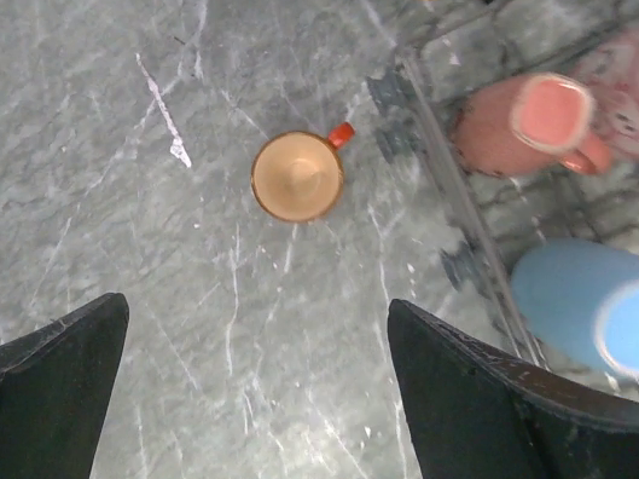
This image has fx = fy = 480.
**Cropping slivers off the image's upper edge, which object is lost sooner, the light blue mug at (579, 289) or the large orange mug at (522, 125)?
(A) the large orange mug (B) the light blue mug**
A

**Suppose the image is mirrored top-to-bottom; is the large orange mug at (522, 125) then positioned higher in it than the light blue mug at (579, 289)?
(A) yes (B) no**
B

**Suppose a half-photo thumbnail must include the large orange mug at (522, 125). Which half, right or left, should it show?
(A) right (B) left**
A

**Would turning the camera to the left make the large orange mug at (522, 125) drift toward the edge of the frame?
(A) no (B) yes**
B

